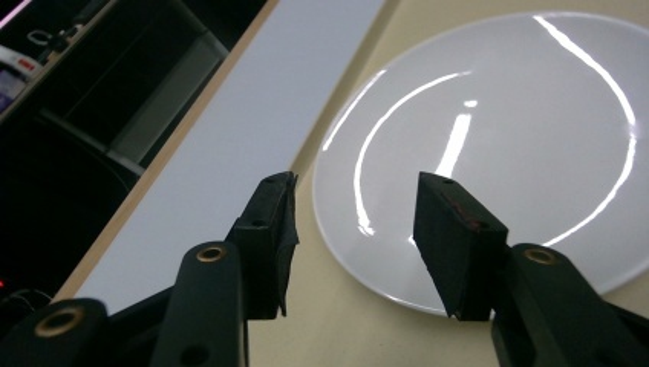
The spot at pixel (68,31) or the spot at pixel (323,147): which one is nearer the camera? the spot at pixel (323,147)
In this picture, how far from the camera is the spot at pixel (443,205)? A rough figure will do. approx. 9 centimetres
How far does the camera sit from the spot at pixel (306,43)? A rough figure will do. approx. 39 centimetres
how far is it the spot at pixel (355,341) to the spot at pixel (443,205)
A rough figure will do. approx. 12 centimetres
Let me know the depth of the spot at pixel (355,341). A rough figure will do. approx. 18 centimetres
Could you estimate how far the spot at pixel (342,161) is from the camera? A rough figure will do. approx. 25 centimetres
